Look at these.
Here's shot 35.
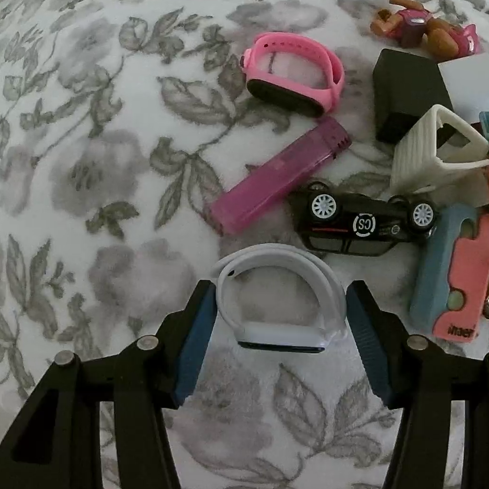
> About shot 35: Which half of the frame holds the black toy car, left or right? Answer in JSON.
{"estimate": "right"}
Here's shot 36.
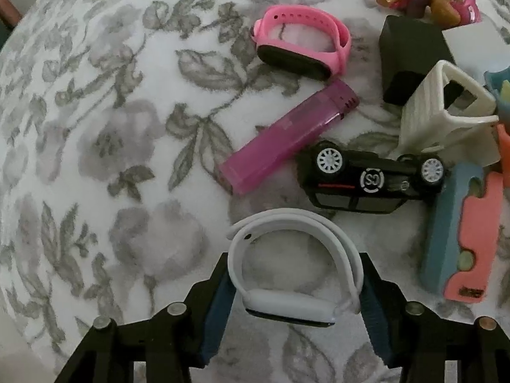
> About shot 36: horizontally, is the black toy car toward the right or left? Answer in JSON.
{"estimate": "right"}
